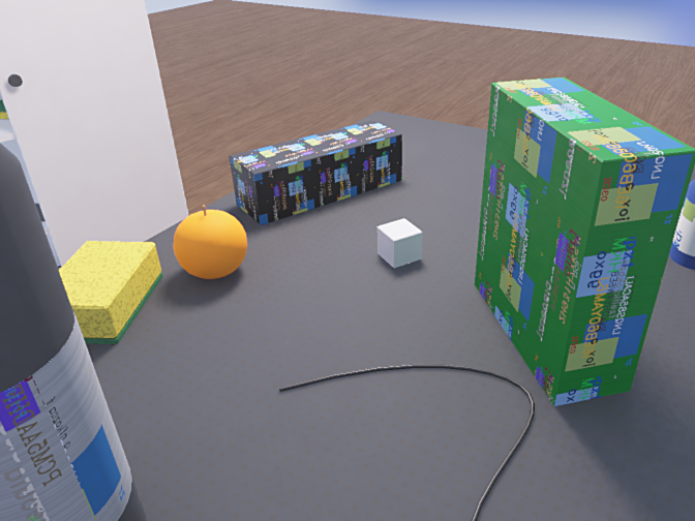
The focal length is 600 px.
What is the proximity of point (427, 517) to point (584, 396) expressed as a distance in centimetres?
15.6

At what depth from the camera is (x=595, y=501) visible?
367 millimetres

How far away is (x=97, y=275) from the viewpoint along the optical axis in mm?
542

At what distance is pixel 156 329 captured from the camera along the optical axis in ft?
1.766

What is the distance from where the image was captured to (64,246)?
62.27 inches

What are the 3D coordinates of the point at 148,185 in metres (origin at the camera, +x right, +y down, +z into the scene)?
(-0.537, -0.203, 1.667)

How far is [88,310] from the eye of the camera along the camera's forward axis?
50.4 cm

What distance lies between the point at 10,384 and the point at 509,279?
14.07 inches

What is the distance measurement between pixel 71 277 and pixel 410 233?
12.22 inches

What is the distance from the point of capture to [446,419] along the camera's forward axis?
43.2 cm

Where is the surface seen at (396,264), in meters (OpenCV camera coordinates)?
(0.050, 0.004, 0.602)

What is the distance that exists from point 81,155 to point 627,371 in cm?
142.8

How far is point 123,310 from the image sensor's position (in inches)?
20.88

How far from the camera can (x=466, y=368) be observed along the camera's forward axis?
47.2 cm

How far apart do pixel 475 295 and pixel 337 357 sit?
0.496 ft

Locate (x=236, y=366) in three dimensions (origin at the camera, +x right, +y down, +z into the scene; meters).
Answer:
(-0.089, 0.086, 0.492)

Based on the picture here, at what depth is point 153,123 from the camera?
1609 millimetres

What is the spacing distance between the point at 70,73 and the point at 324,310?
1.179 m
